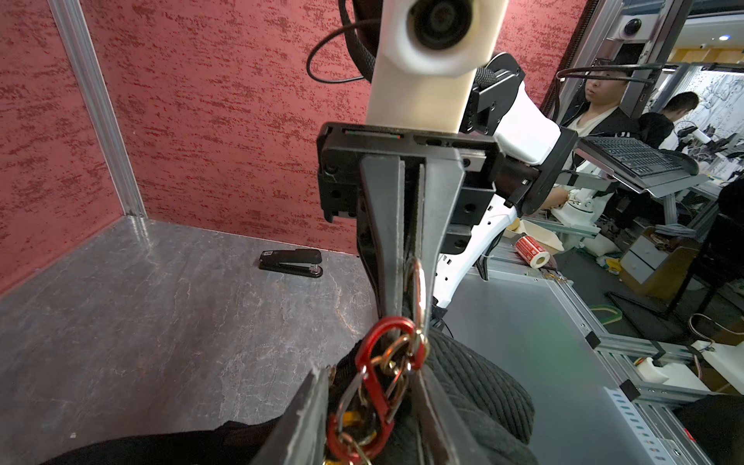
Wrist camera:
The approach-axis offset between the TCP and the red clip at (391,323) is 1cm.
